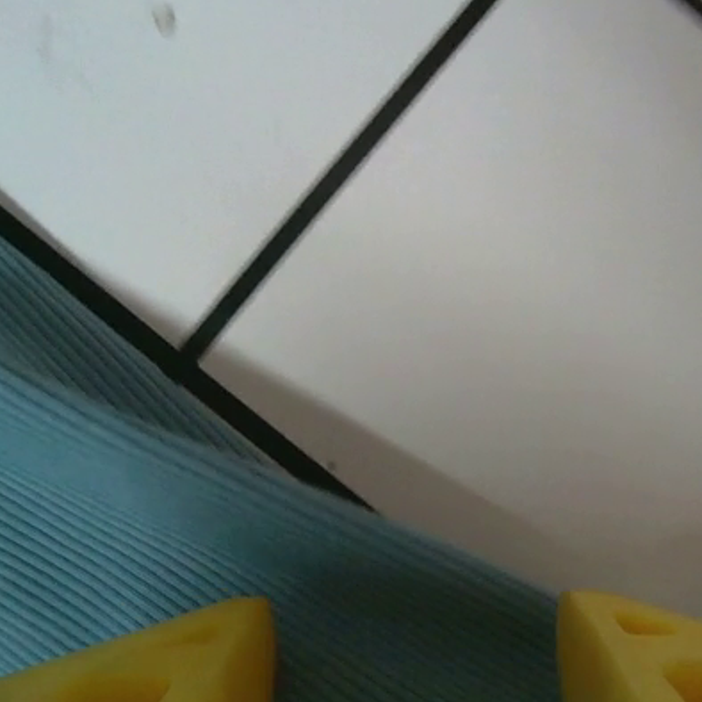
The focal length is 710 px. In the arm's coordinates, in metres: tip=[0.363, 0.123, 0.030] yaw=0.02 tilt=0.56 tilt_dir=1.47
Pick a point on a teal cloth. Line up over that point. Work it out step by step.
Teal cloth: pixel (36, 497)
Going straight down, the gripper lands at: (410, 619)
Error right in the image ≈ -0.053 m
Error up in the image ≈ 0.018 m
Image right, in the arm's axes = (cos(yaw), sin(yaw)) = (cos(0.02), sin(0.02)) = (1.000, 0.020)
Image up, in the arm's axes = (-sin(yaw), cos(yaw)) = (-0.020, 1.000)
Move = error right × image right + error up × image up = -0.053 × (1.000, 0.020) + 0.018 × (-0.020, 1.000) = (-0.053, 0.017) m
Goal = tip + move = (0.363, 0.123) + (-0.053, 0.017) = (0.310, 0.140) m
Distance to move = √((-0.053)² + 0.017²) = 0.056 m
Lined up already (within 0.02 m)? 0.056 ≥ 0.02, so no
